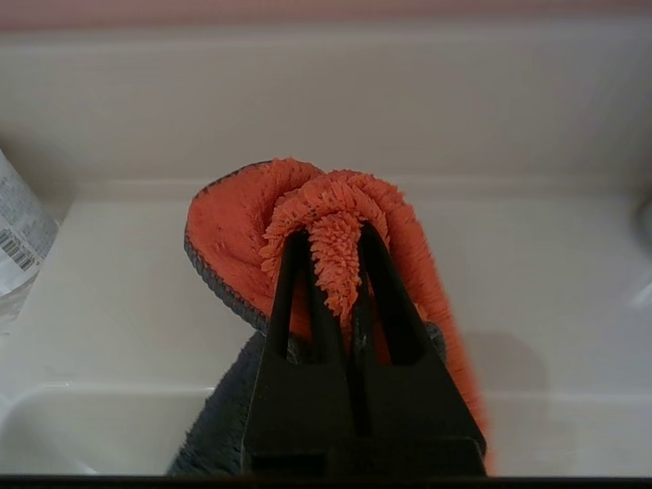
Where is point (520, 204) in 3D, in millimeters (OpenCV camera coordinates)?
(114, -23, 270)

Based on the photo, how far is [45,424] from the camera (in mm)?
189

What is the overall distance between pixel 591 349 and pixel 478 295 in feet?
0.171

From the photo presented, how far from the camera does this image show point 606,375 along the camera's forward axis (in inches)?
7.92

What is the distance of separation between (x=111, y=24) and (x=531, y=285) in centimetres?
26.1

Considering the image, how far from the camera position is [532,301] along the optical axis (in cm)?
22.3

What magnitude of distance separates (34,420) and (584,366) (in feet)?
0.810

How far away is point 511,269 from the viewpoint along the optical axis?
0.238 metres

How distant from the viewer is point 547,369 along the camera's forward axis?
203 millimetres

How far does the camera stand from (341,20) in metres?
0.236

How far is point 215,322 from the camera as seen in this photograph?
0.718 feet

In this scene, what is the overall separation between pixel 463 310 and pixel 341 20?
0.163 meters

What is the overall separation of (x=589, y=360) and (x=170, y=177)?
257 millimetres

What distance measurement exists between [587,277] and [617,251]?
27mm

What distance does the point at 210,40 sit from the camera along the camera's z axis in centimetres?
23.3

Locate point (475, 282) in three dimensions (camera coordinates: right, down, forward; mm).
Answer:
(76, 20, 232)

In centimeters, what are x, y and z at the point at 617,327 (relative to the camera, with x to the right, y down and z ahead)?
(13.3, 3.8, 21.1)

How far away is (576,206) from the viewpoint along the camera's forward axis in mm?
268
